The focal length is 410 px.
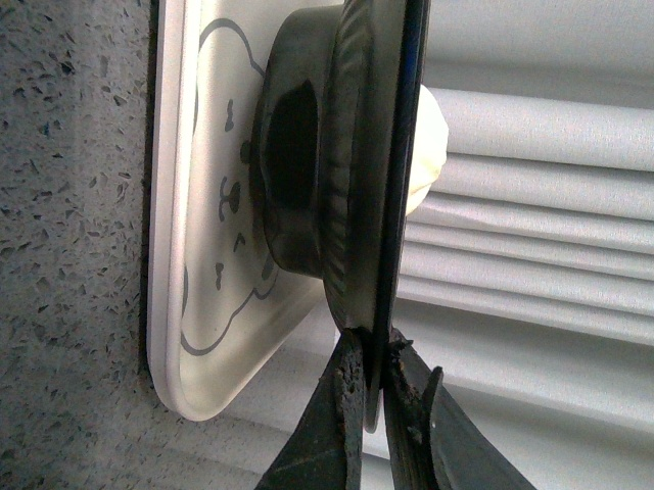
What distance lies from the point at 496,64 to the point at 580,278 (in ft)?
0.681

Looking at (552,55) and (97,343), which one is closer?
(97,343)

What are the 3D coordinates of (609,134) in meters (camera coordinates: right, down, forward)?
(0.217, -0.089, 0.309)

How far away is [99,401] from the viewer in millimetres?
104

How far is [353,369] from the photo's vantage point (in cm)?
8.1

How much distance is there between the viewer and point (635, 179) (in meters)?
0.314

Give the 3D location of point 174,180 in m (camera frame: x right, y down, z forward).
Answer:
(-0.037, -0.017, 0.099)

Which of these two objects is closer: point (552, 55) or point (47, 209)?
point (47, 209)

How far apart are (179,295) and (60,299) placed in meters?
0.026

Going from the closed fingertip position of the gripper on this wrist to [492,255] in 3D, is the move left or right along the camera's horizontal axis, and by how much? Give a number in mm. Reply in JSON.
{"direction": "right", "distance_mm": 144}

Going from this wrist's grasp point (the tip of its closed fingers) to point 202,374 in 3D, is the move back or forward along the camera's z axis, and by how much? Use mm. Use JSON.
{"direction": "forward", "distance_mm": 39}

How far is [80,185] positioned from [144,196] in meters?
0.021

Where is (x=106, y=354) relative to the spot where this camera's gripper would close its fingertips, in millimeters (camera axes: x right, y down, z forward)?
(-65, 4, 3)

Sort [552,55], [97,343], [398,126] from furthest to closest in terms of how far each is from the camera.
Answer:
1. [552,55]
2. [97,343]
3. [398,126]

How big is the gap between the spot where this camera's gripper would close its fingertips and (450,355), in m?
0.344

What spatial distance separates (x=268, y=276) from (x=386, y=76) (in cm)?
13.4

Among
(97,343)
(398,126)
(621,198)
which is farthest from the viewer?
(621,198)

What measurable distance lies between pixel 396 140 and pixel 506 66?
1.208 feet

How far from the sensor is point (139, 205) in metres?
0.107

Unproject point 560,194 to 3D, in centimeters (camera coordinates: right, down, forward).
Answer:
(19.2, -4.6, 33.4)

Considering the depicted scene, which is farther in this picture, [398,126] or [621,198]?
[621,198]

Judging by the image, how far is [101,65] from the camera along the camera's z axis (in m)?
0.089

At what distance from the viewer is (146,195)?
109mm

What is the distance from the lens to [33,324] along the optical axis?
81 millimetres

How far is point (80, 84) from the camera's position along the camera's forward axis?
0.276 ft

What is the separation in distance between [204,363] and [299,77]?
0.103 metres

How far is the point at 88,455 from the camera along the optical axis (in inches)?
4.05
